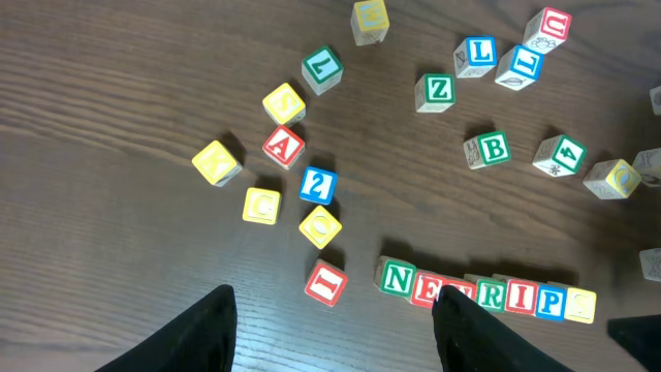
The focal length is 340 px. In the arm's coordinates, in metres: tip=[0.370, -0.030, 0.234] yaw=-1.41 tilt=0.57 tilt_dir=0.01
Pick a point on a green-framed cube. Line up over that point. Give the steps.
Green-framed cube: pixel (435, 86)
Spot straight below the gripper: (307, 246)
Gap right in the image ≈ 0.121 m
Gap up in the image ≈ 0.158 m
Image right, in the arm's axes = (cos(yaw), sin(yaw)) = (cos(-1.41), sin(-1.41)) = (0.160, -0.987)
Image up, in the arm's axes = (-sin(yaw), cos(yaw)) = (0.987, 0.160)
Move = gap right × image right + gap up × image up = 0.121 × (0.160, -0.987) + 0.158 × (0.987, 0.160) = (0.175, -0.094) m
Goal = tip + move = (0.370, -0.030) + (0.175, -0.094) = (0.545, -0.124) m
Length of the move = √(0.175² + (-0.094)²) = 0.199 m
Lined up before moving (within 0.02 m)? 0.199 ≥ 0.02, so no
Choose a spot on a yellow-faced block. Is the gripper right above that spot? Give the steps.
Yellow-faced block: pixel (320, 227)
Spot straight below the gripper: (307, 246)
Gap right in the image ≈ 0.010 m
Gap up in the image ≈ 0.020 m
Image right, in the arm's axes = (cos(yaw), sin(yaw)) = (cos(-1.41), sin(-1.41)) = (0.160, -0.987)
Image up, in the arm's axes = (-sin(yaw), cos(yaw)) = (0.987, 0.160)
Move = gap right × image right + gap up × image up = 0.010 × (0.160, -0.987) + 0.020 × (0.987, 0.160) = (0.021, -0.007) m
Goal = tip + move = (0.370, -0.030) + (0.021, -0.007) = (0.391, -0.037) m
Length of the move = √(0.021² + (-0.007)²) = 0.022 m
Lined up (within 0.02 m)? 0.022 ≥ 0.02, so no
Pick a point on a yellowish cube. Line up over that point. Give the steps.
Yellowish cube: pixel (283, 102)
Spot straight below the gripper: (307, 246)
Gap right in the image ≈ -0.026 m
Gap up in the image ≈ 0.135 m
Image right, in the arm's axes = (cos(yaw), sin(yaw)) = (cos(-1.41), sin(-1.41)) = (0.160, -0.987)
Image up, in the arm's axes = (-sin(yaw), cos(yaw)) = (0.987, 0.160)
Move = gap right × image right + gap up × image up = -0.026 × (0.160, -0.987) + 0.135 × (0.987, 0.160) = (0.129, 0.047) m
Goal = tip + move = (0.370, -0.030) + (0.129, 0.047) = (0.499, 0.017) m
Length of the move = √(0.129² + 0.047²) = 0.137 m
Lined up before moving (within 0.02 m)? 0.137 ≥ 0.02, so no
